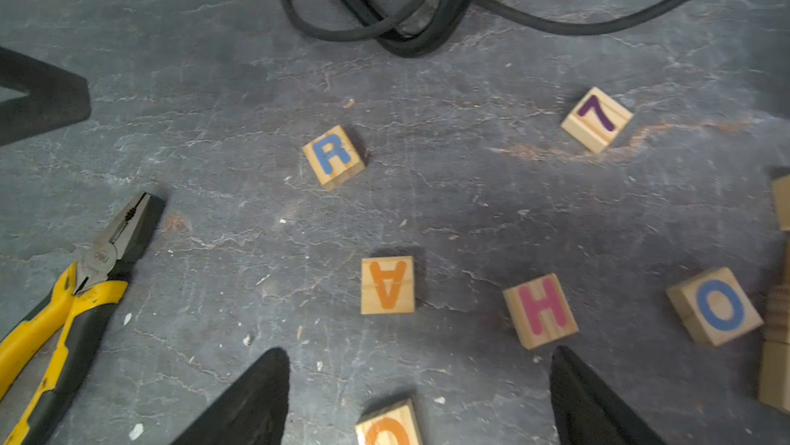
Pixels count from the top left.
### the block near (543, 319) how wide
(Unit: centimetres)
Roughly 3.2 centimeters.

